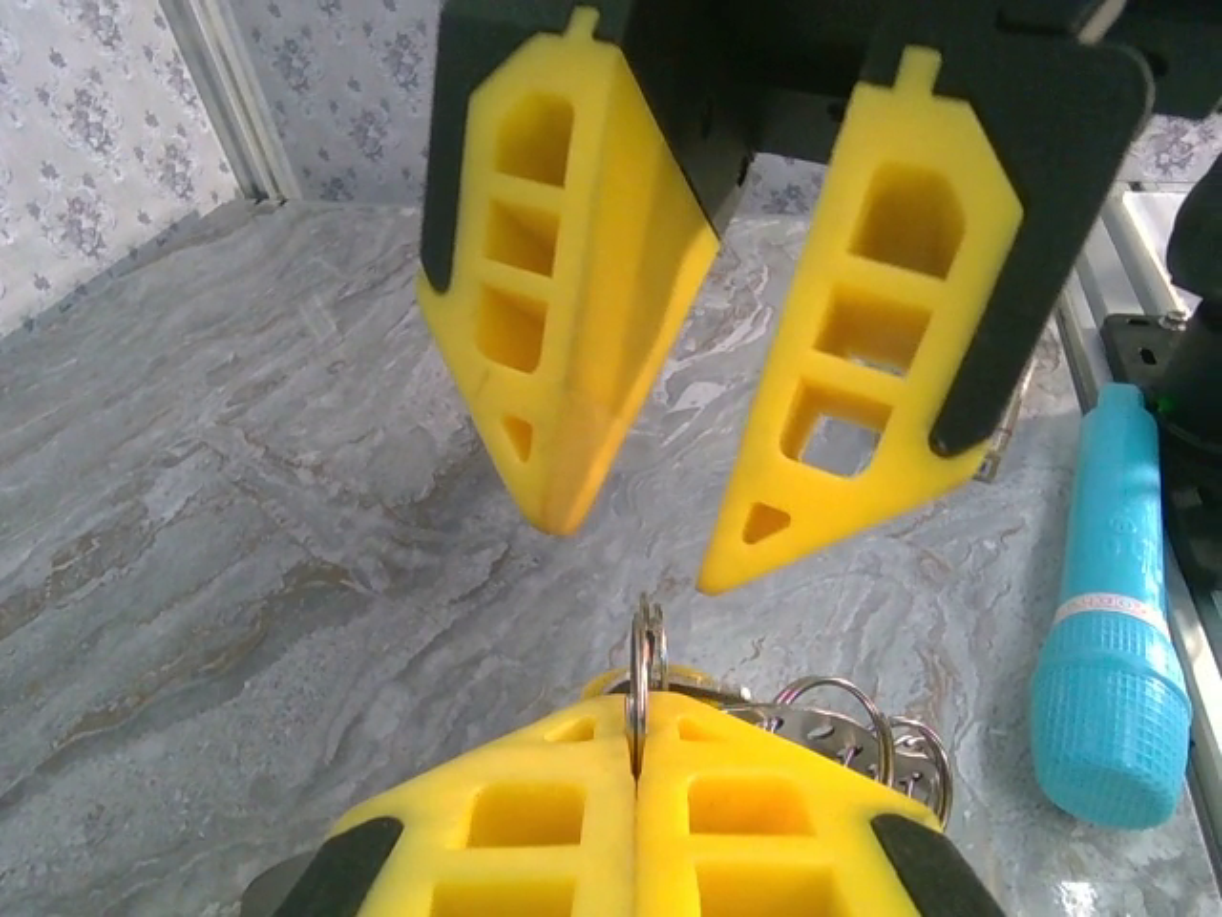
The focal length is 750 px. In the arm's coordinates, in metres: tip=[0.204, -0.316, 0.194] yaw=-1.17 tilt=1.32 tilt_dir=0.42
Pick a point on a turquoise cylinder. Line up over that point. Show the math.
Turquoise cylinder: pixel (1106, 633)
Spot straight below the gripper: below the image
Gap right in the image ~ 0.148 m
Gap up in the image ~ 0.107 m
Image right, in the arm's axes = (cos(yaw), sin(yaw)) = (cos(-1.17), sin(-1.17)) = (0.390, -0.921)
Image up, in the arm's axes = (-sin(yaw), cos(yaw)) = (0.921, 0.390)
Move = gap right * image right + gap up * image up = 0.148 * (0.390, -0.921) + 0.107 * (0.921, 0.390) = (0.156, -0.095) m
New position = tip + move = (0.204, -0.316) + (0.156, -0.095) = (0.360, -0.411) m
Length of the move = sqrt(0.156**2 + (-0.095)**2) = 0.183 m
Lined up before moving (within 0.02 m)? 0.183 >= 0.02, so no
